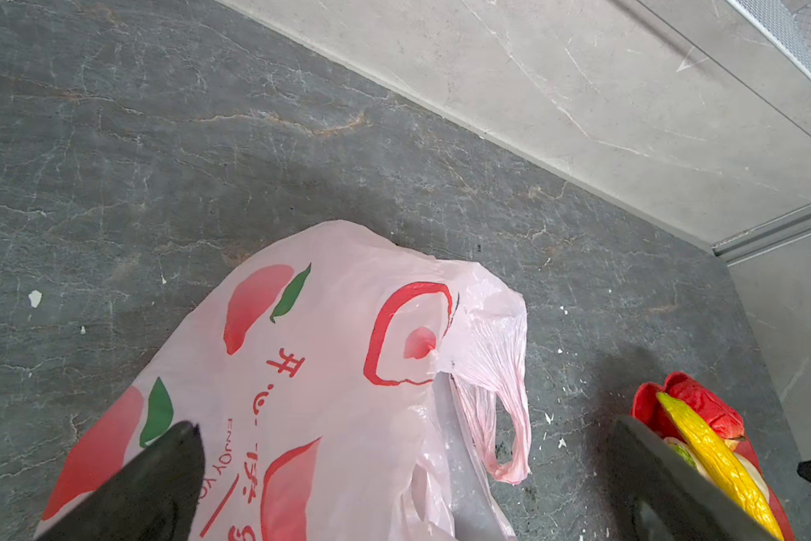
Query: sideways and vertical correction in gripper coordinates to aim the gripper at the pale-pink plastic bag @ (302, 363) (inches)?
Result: left: 1.9 in / down: 2.5 in
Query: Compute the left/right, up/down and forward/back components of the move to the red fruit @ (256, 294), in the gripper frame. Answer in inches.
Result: left: 3.3 in / down: 2.3 in / forward: 5.3 in
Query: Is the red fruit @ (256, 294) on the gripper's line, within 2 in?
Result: no
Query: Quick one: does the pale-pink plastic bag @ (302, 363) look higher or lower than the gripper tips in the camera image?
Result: higher
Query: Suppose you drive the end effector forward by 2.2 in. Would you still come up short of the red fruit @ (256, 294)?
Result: yes
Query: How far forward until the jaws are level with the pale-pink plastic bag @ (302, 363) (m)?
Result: 0.088 m
